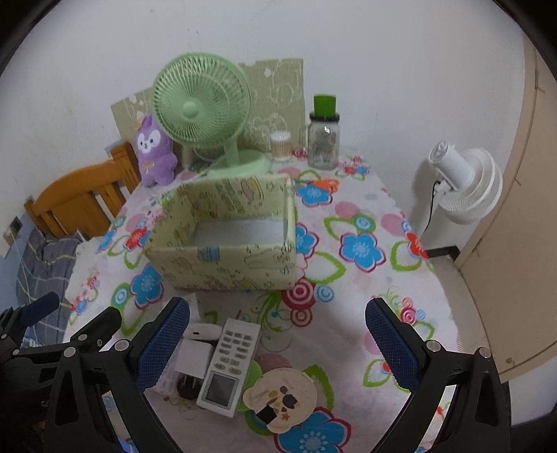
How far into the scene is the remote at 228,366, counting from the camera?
20.8 cm
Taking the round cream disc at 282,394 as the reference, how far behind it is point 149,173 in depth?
32.6 cm
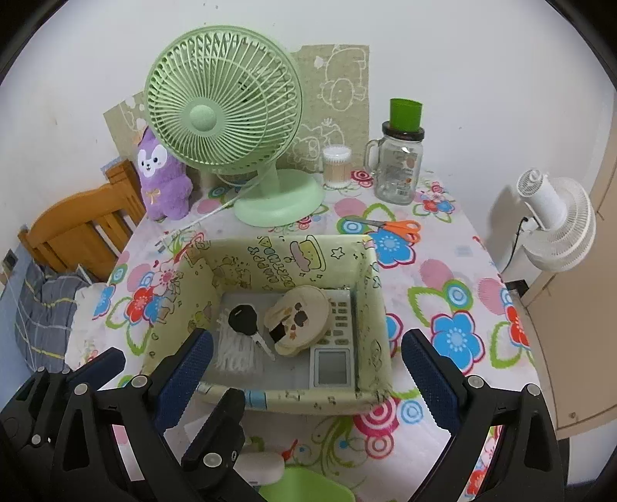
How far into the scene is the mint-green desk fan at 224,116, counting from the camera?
21.4 cm
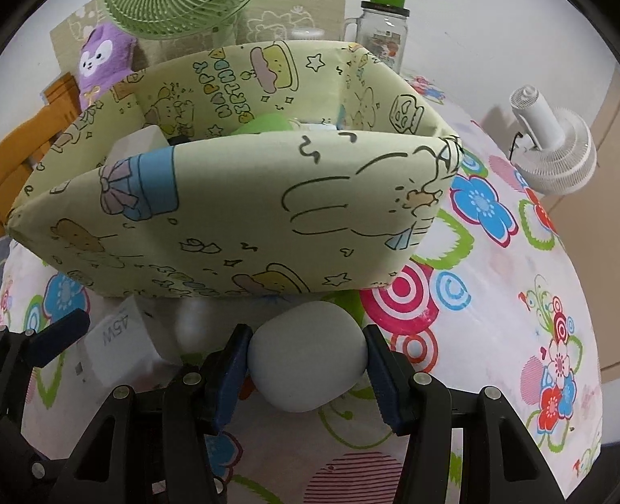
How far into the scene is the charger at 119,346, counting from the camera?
9.4 cm
